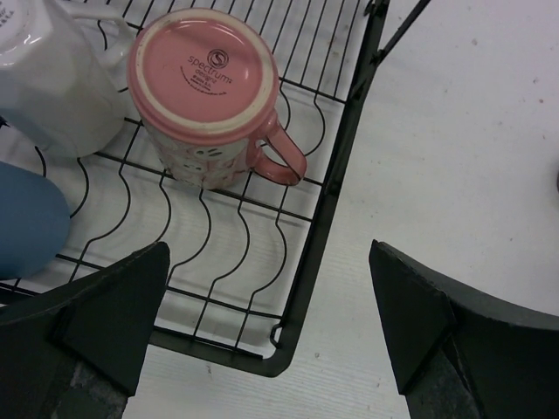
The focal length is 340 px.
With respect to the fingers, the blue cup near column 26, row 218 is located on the left.
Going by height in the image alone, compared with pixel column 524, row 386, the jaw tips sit higher.
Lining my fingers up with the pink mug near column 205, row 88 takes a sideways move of 34 millimetres left.
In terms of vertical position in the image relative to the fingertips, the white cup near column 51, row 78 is further up.
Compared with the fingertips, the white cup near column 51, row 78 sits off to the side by 129 millimetres left.
